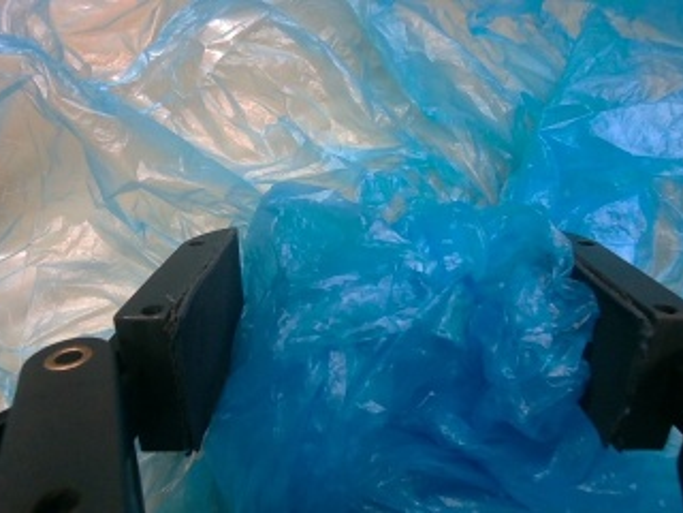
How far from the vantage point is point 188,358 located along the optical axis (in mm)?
77

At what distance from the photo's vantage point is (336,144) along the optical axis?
6.24 inches

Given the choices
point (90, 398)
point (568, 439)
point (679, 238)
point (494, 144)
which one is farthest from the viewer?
point (494, 144)

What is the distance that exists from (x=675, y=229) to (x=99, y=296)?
6.16 inches

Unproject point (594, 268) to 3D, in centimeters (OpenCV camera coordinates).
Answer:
(4.7, 0.2, 8.4)

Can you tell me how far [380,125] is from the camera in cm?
16.2

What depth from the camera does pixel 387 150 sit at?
0.16 meters

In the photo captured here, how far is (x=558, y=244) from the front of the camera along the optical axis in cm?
9.0

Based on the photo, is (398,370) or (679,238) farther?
(679,238)

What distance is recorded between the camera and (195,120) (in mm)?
158

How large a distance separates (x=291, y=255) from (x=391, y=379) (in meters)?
0.03

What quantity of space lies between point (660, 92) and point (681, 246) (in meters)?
0.07

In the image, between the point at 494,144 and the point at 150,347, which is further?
the point at 494,144

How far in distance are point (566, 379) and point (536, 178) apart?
0.216ft

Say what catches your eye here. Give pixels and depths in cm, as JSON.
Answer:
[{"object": "bag", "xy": [410, 353], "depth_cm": 8.3}]

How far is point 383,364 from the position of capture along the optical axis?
0.08 metres

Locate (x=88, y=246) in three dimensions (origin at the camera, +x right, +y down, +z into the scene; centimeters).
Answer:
(-7.3, -0.3, 13.4)

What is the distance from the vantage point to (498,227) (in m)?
0.09
